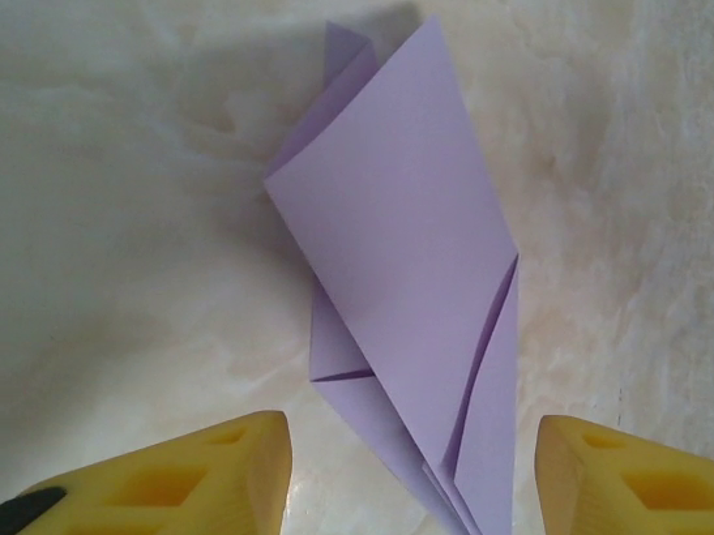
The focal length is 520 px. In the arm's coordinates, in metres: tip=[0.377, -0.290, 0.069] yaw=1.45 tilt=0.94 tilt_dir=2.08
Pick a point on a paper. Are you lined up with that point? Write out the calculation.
Paper: at (398, 375)
Spot straight below the gripper: (260, 393)
Offset right in the picture ~ 0.029 m
Offset up in the picture ~ 0.003 m
Picture right, in the arm's axes = (cos(yaw), sin(yaw)) = (cos(1.45), sin(1.45)) = (0.121, 0.993)
Picture up, in the arm's axes = (-sin(yaw), cos(yaw)) = (-0.993, 0.121)
Move = offset right * picture right + offset up * picture up = 0.029 * (0.121, 0.993) + 0.003 * (-0.993, 0.121) = (0.001, 0.029) m
New position = tip + move = (0.377, -0.290) + (0.001, 0.029) = (0.378, -0.261) m
Distance to move = sqrt(0.001**2 + 0.029**2) = 0.029 m
Lined up (within 0.02 m)? 0.029 >= 0.02, so no
